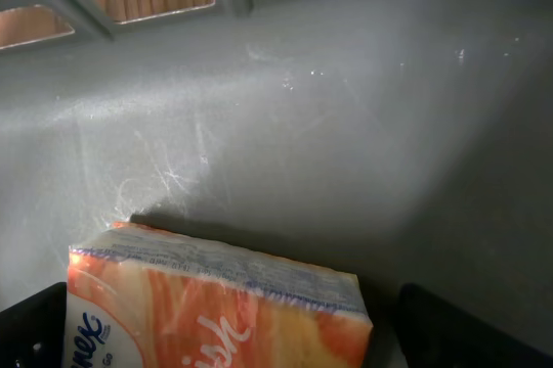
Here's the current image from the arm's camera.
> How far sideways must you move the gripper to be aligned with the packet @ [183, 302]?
left 1cm
